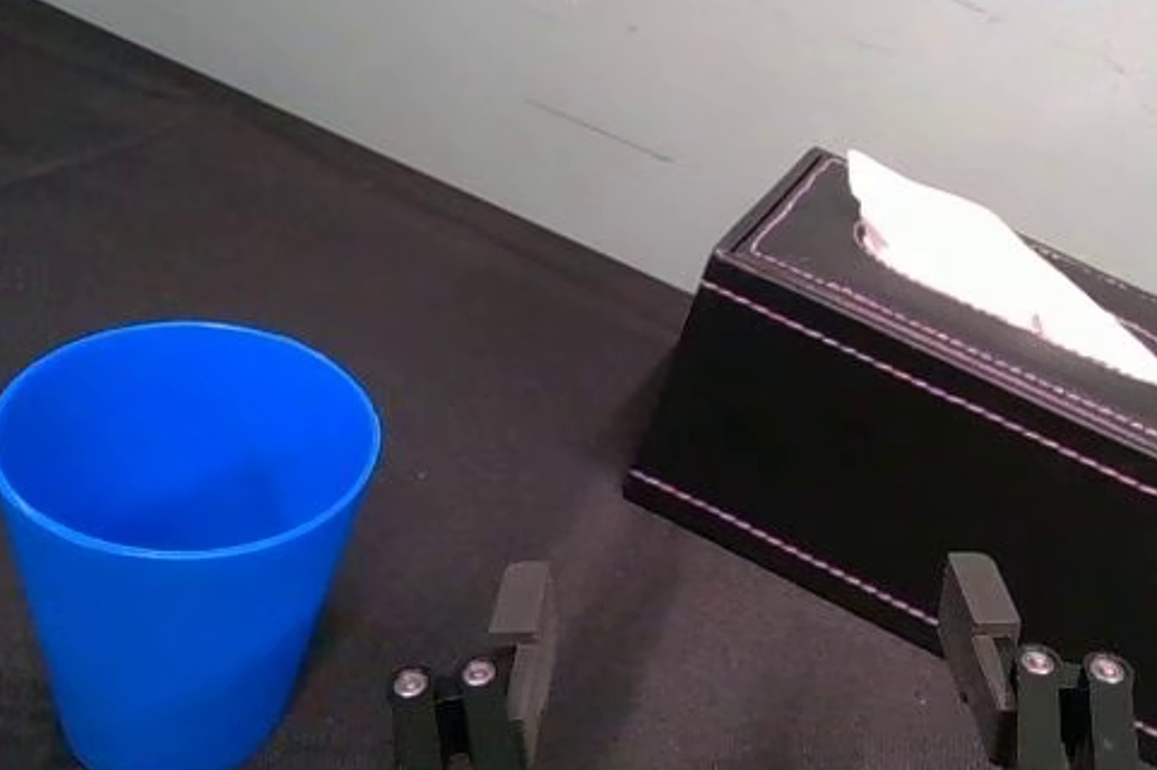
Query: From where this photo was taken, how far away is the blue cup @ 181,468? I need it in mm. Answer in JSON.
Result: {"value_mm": 206}
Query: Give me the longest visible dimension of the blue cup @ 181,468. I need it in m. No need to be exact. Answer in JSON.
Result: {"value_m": 0.09}
